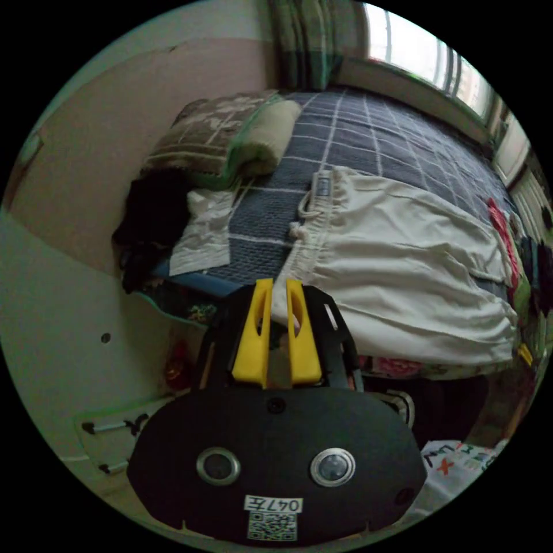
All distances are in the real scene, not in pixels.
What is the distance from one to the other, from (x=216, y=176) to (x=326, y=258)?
13.10 inches

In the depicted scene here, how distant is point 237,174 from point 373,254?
400 millimetres

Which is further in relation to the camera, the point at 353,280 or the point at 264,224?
the point at 264,224

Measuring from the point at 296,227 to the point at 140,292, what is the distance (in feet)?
1.472

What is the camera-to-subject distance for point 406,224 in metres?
0.319

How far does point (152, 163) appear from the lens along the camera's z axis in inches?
12.11

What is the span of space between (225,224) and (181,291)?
18.4cm

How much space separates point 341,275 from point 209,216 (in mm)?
318

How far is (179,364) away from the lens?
27.06 inches

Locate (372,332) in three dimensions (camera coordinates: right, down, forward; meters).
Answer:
(0.166, 0.090, 0.248)

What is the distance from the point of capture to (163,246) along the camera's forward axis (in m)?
0.338

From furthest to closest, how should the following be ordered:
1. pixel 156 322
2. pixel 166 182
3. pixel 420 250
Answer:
pixel 156 322 > pixel 166 182 > pixel 420 250

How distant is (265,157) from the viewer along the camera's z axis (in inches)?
13.75

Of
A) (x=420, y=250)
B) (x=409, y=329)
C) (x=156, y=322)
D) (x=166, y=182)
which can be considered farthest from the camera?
(x=156, y=322)

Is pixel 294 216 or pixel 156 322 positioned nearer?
pixel 294 216

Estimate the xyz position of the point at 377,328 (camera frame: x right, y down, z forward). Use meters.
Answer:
(0.176, 0.085, 0.249)

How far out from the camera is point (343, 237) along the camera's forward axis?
299 millimetres

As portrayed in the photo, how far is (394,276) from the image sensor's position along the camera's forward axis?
0.273 metres

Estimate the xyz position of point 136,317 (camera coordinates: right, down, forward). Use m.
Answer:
(-0.597, 0.154, 0.512)

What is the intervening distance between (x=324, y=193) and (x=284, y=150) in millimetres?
204

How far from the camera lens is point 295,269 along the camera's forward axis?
11.25 inches

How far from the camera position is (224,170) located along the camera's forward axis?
34.2cm

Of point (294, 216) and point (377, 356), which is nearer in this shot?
point (377, 356)
